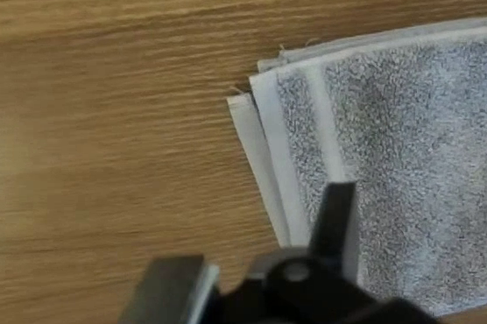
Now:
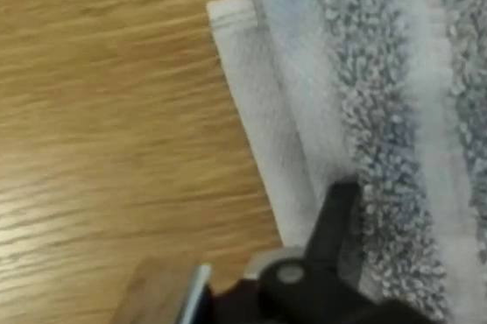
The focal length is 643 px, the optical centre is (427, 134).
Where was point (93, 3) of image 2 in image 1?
[35, 153]
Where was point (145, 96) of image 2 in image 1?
[58, 191]
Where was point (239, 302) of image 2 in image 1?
on the gripper
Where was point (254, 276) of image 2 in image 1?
on the gripper
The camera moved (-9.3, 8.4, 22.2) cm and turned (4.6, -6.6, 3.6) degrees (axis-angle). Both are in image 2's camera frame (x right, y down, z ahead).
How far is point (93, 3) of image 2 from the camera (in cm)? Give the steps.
Match in image 1: (35, 153)
Lens distortion: small
Corrected for the turn = (35, 153) rotated by (-4.6, 6.6, -3.6) degrees = (131, 223)
Disparity in y = 223 - 3 = 220 px
Pixels from centre = 223 - 134 = 89 px
Depth = (focal length * move down - pixels from centre * move ahead) / disparity = (643 * 8.4 - 89 * 22.2) / 220 = (5401.2 - 1975.8) / 220 = 3425.4 / 220 = 15.6 cm
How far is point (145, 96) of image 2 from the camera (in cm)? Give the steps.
Match in image 1: (58, 191)
Lens distortion: small
Corrected for the turn = (58, 191) rotated by (-4.6, 6.6, -3.6) degrees = (153, 259)
Disparity in y = 259 - 96 = 163 px
Pixels from centre = 259 - 134 = 125 px
Depth = (focal length * move down - pixels from centre * move ahead) / disparity = (643 * 8.4 - 125 * 22.2) / 163 = (5401.2 - 2775) / 163 = 2626.2 / 163 = 16.1 cm
